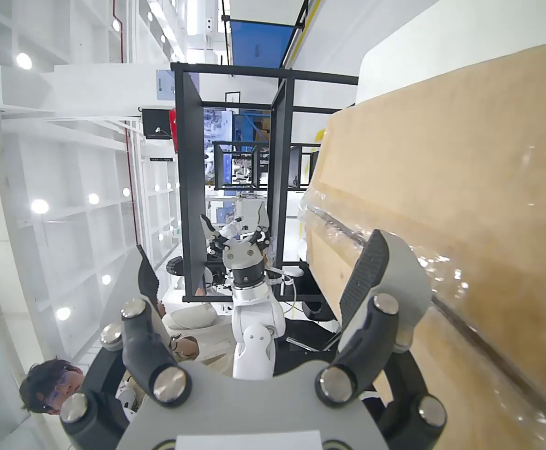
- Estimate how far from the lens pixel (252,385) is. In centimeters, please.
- ~5.9 cm
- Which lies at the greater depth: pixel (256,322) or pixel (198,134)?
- Pixel (198,134)
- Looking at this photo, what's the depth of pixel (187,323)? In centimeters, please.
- ~119.6 cm
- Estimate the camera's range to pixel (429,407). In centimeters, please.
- ~6.5 cm
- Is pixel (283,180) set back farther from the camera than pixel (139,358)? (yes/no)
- Yes
